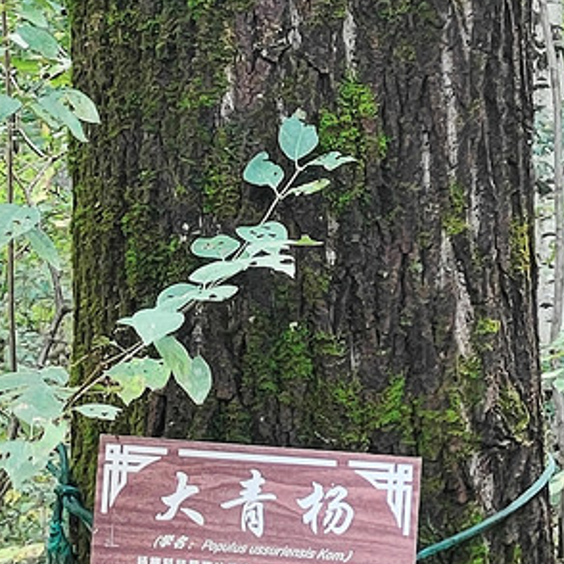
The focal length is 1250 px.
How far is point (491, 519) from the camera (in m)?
1.373
